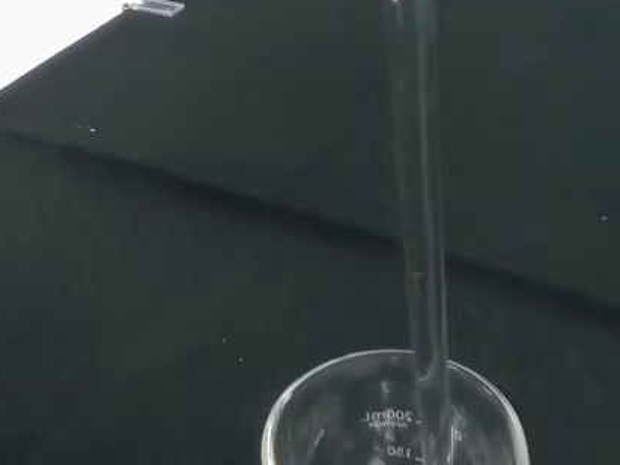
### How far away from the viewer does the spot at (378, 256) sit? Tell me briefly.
44.9 cm.

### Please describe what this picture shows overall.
A clear glass beaker with printed volume markings is at the bottom of the view, with a long transparent rod or tube reaching down into it. The background is a dark surface with a crease or edge running across it. A bright white area and a small shiny object are at the top left.

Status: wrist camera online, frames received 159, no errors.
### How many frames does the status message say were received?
159 frames

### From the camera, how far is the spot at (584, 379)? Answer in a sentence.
The camera is 37.9 cm from the spot at (584, 379).

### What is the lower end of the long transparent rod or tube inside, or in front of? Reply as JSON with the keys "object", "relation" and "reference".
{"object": "long transparent rod or tube", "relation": "in", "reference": "glass beaker"}

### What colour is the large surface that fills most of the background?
Very dark grey, almost black

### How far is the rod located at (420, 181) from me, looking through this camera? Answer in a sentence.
I'd say 49.0 cm.

